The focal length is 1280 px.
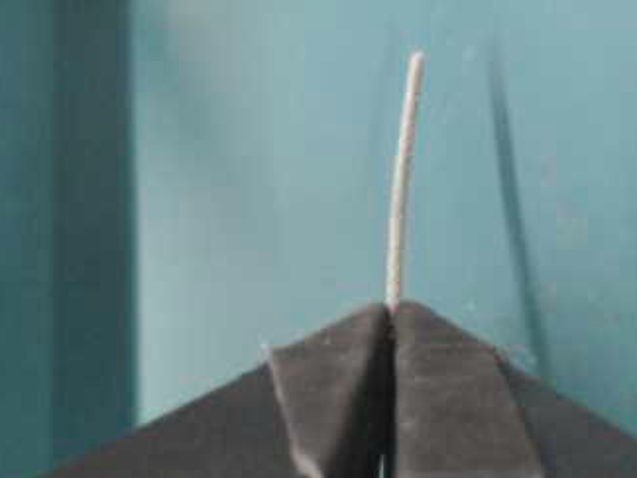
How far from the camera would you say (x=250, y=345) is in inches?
7.87

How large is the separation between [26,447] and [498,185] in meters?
0.084

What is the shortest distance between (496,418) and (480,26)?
0.375 feet

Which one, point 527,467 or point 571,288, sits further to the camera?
point 571,288

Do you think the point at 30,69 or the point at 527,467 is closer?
the point at 527,467

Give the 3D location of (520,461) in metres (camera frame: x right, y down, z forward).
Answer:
(0.014, 0.016, 0.090)

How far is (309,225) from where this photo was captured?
203 mm

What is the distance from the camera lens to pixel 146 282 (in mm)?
206

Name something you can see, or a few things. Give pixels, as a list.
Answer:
- wire (402,174)

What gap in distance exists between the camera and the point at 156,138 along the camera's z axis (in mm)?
212

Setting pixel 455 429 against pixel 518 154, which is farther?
pixel 518 154

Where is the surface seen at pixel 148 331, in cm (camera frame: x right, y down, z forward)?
(-2.7, 1.5, 20.4)

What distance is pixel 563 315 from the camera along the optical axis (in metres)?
0.191

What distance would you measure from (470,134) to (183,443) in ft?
0.381

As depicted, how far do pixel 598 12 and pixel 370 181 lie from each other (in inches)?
1.78

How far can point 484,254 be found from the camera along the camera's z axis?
19.6cm

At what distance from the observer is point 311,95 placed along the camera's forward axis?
208 millimetres

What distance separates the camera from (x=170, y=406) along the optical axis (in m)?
0.200
